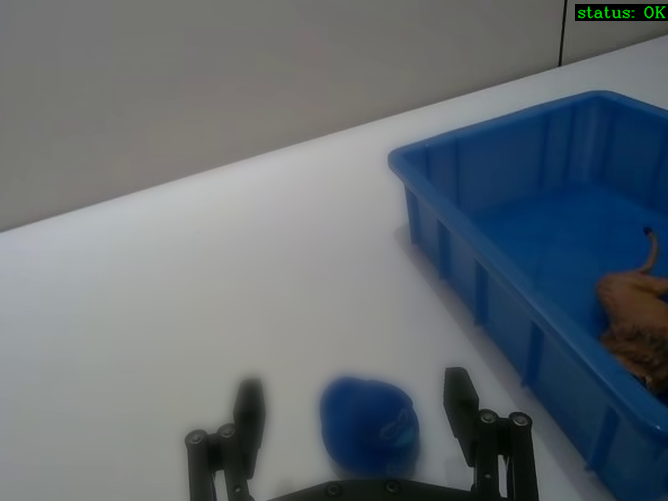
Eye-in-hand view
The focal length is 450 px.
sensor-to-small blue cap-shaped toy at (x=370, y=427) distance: 7.2 in.
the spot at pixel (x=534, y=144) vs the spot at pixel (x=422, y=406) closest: The spot at pixel (x=422, y=406).
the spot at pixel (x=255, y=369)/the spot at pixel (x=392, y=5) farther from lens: The spot at pixel (x=392, y=5).
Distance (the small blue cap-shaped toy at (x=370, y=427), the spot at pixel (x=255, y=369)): 3.8 in.
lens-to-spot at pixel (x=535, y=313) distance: 6.9 in.
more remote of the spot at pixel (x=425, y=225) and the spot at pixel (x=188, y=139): The spot at pixel (x=188, y=139).
